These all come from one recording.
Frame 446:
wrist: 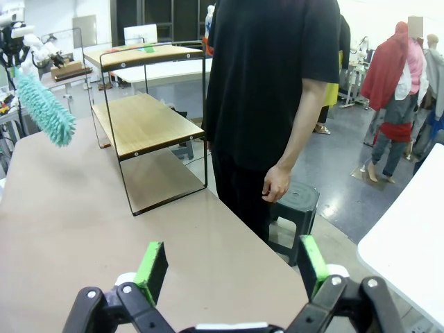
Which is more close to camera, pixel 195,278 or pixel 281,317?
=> pixel 281,317
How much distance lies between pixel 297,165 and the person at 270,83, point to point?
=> approx. 73.9 inches
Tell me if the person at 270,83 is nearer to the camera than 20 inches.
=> no
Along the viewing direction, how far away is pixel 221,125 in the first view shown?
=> approx. 30.8 inches
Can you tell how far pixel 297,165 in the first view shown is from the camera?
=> approx. 93.7 inches
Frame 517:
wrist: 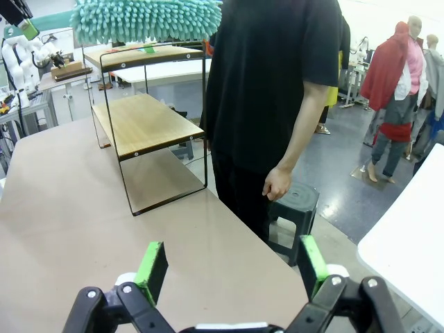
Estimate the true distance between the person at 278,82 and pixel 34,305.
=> approx. 29.6 inches
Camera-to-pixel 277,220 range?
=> approx. 61.4 inches
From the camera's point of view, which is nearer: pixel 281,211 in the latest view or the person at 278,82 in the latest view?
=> the person at 278,82 in the latest view
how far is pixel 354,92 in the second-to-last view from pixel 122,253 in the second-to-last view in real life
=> approx. 200.3 inches
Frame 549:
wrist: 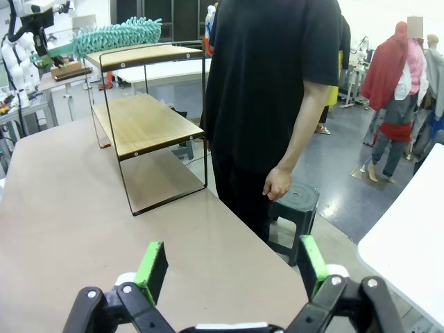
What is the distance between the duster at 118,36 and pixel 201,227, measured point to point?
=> approx. 23.7 inches
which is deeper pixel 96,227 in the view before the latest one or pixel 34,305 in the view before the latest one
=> pixel 96,227 in the view before the latest one
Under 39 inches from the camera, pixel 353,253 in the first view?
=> no
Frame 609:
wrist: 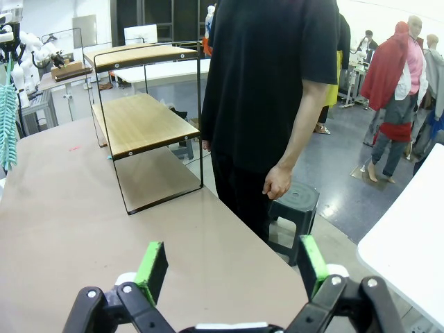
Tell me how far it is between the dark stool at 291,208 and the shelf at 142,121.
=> approx. 36.0 inches
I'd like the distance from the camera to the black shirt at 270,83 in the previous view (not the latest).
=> approx. 24.0 inches
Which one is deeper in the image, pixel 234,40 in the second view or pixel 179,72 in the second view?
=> pixel 179,72 in the second view
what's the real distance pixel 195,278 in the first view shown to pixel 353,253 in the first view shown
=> approx. 56.1 inches
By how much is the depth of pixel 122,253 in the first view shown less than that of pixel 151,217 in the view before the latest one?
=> 3.6 inches
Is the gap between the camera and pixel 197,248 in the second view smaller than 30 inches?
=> yes
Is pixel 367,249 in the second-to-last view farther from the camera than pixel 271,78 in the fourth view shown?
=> no
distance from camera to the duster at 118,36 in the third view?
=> approx. 24.8 inches
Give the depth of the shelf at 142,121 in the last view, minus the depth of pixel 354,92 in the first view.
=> -145.7 inches
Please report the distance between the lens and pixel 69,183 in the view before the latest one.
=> approx. 25.5 inches
